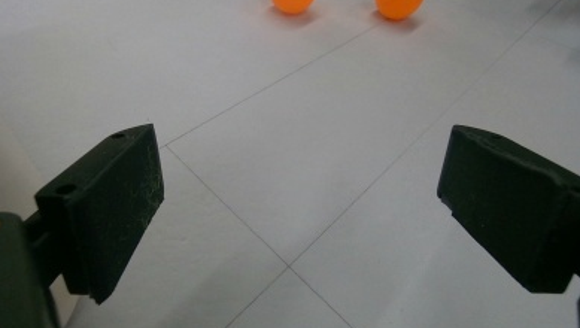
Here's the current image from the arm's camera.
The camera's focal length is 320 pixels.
From the viewpoint of this shot, is point column 385, row 20 under 15 cm away? True or false?
=> false
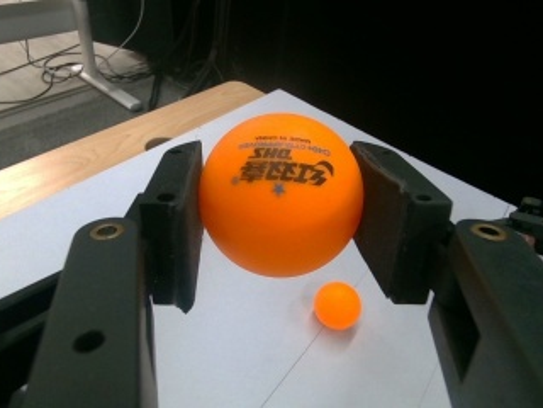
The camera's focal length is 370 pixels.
From the viewpoint of this shot, is point column 316, row 281 under 20 cm away? True or false?
=> false
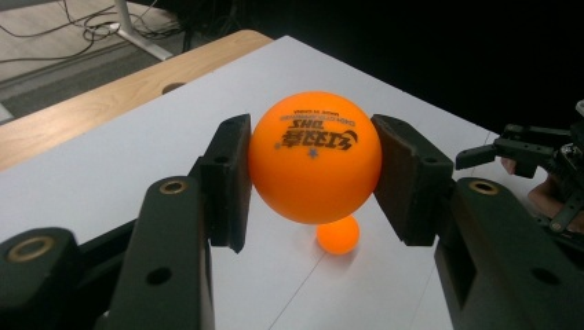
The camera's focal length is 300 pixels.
From the viewpoint of this shot, is point column 86, row 271 under 5 cm away? True or false?
=> false
